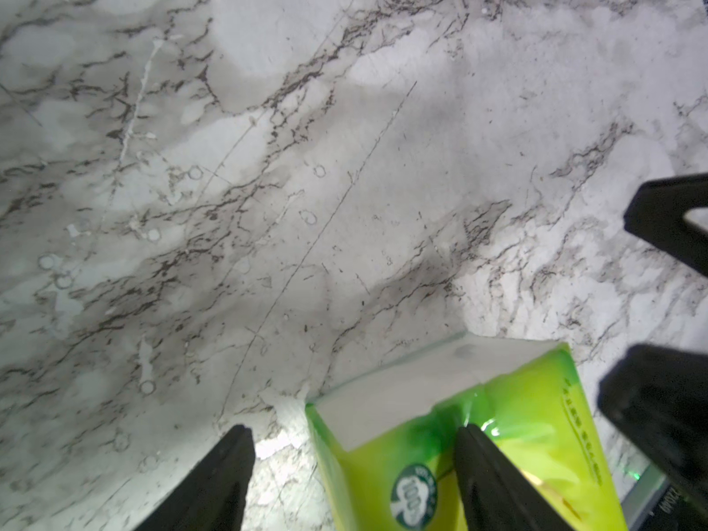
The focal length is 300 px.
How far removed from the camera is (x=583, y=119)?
0.197 metres

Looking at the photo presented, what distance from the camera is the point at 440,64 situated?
0.159m

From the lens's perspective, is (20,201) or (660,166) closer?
(20,201)

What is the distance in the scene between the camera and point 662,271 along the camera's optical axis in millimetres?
222

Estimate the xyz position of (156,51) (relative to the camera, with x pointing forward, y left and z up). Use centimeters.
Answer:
(11.3, 7.6, 7.6)

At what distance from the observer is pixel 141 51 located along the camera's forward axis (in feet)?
0.364

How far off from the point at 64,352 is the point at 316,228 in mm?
100

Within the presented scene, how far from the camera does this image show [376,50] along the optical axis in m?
0.146

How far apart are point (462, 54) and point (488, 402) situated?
164 mm

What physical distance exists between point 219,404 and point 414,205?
12.1 cm

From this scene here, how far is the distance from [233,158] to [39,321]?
85 millimetres

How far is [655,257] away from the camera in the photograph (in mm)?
219

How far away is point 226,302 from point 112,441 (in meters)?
0.059

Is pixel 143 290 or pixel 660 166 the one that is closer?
pixel 143 290

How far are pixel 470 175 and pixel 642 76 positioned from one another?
176mm

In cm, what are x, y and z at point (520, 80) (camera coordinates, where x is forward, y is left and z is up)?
(17.9, -9.8, 10.2)

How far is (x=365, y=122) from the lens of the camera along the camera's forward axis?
14.3cm

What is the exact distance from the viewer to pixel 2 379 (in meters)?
0.094

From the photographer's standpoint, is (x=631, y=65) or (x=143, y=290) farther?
(x=631, y=65)

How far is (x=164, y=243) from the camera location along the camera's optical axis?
112mm

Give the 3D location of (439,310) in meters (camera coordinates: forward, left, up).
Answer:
(0.154, -0.044, -0.022)
